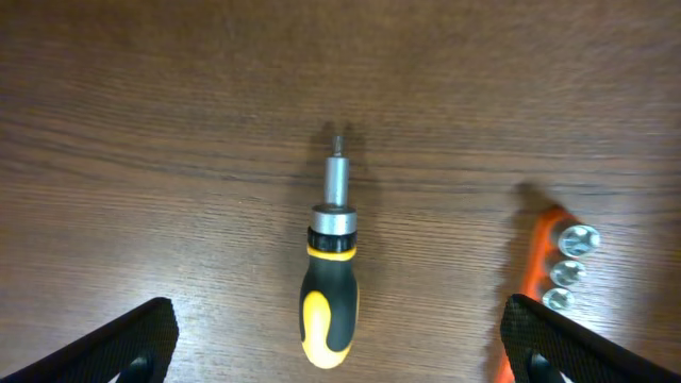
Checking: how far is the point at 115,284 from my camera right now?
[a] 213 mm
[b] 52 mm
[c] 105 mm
[a]
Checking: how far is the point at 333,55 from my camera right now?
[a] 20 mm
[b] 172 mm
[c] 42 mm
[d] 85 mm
[b]
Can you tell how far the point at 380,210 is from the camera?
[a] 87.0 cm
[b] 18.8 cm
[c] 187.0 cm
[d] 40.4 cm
[b]
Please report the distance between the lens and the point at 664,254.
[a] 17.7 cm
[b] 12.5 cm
[a]
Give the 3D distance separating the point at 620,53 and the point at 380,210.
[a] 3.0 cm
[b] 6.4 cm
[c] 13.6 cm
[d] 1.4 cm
[c]
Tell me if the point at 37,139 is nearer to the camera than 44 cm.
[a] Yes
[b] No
[a]
